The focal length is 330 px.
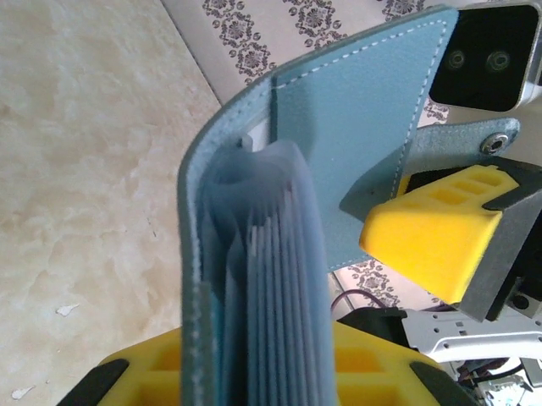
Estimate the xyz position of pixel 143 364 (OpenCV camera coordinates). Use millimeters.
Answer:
(-23, 30, 62)

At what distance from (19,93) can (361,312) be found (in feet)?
1.35

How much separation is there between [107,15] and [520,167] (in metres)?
0.46

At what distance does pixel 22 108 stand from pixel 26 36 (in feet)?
0.27

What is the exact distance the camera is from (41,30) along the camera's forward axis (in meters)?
0.30

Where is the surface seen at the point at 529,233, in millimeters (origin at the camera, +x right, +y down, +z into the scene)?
(111, 12, 138)

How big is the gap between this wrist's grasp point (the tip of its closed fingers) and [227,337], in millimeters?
49

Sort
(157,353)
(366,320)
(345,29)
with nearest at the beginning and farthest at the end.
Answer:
(157,353) → (366,320) → (345,29)

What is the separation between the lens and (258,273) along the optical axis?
5.0cm

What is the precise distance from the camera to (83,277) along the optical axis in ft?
0.81

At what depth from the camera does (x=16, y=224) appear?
221mm

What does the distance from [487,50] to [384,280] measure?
658 mm

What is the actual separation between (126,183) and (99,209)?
47 millimetres

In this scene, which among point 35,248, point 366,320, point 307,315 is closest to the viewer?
point 307,315

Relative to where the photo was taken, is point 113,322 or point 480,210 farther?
point 113,322

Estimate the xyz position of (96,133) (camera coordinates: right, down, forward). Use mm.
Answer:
(-161, -69, 315)

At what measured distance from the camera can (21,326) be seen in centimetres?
20.0

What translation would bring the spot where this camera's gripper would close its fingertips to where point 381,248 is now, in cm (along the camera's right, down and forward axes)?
(3.7, -2.1, 1.3)

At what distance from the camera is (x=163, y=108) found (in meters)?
0.43

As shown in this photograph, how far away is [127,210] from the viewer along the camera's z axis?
0.31 m

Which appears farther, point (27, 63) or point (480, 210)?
point (27, 63)

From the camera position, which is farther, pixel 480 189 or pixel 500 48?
pixel 500 48

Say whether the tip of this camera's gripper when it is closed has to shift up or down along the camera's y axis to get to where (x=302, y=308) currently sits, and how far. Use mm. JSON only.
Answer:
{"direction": "up", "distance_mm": 20}

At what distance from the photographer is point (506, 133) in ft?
0.44

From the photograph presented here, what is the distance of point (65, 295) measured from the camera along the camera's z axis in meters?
0.23

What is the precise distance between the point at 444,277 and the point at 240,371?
0.09 meters

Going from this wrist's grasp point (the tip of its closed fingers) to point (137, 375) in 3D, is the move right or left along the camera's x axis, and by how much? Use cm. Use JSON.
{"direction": "left", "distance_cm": 2.4}
